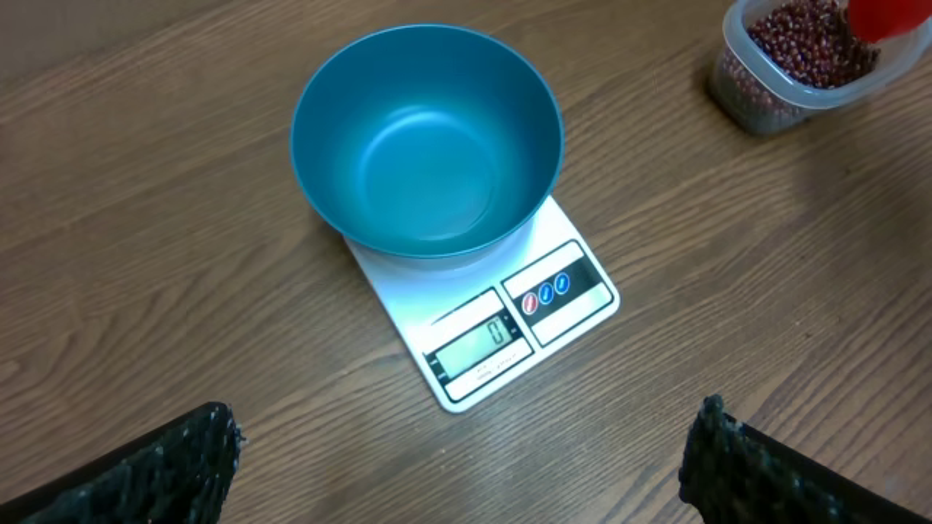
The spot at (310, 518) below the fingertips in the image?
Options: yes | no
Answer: yes
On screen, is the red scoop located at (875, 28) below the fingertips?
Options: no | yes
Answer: no
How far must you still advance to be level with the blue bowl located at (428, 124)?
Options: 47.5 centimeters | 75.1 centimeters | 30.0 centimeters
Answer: 30.0 centimeters
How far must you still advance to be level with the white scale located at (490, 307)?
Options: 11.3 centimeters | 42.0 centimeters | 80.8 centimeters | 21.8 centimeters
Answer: 21.8 centimeters
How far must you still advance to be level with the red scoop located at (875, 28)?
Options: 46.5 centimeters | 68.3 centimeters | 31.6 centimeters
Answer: 31.6 centimeters
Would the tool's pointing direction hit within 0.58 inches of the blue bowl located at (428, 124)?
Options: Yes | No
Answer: No
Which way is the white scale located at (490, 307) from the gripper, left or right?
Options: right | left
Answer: right
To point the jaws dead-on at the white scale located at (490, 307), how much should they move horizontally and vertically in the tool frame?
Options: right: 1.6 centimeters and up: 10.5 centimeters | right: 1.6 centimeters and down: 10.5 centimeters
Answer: right: 1.6 centimeters and down: 10.5 centimeters
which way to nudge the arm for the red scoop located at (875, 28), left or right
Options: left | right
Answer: right
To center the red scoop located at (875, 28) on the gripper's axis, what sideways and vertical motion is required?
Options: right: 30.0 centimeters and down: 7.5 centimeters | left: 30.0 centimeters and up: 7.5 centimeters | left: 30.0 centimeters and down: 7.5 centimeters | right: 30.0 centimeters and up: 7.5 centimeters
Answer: right: 30.0 centimeters and up: 7.5 centimeters
